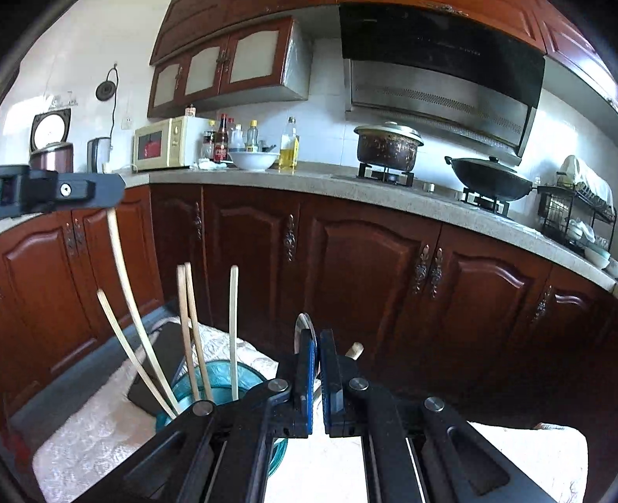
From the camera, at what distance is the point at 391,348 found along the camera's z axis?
2.383 feet

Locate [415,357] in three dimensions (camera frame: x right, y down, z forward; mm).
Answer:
(360, 349, 700)

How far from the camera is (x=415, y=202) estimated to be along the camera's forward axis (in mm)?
562

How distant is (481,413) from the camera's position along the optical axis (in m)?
0.635

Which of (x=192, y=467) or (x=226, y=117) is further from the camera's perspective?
(x=226, y=117)

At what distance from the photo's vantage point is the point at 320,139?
117.0cm

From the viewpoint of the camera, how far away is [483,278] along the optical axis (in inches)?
21.56

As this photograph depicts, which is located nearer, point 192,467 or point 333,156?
point 192,467

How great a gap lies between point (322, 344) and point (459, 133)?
3.895 feet

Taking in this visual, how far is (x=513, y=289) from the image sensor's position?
0.512 meters

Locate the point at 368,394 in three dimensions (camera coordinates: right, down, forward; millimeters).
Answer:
(20, 47, 69)

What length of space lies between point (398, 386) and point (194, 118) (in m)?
1.579

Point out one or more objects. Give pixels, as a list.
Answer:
- metal spoon (302,324)

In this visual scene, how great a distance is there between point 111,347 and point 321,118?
1.593 meters

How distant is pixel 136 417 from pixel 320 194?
664 millimetres

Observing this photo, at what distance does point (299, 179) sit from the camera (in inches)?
26.18

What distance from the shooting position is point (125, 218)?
33.74 inches

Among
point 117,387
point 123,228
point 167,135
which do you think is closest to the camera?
point 117,387
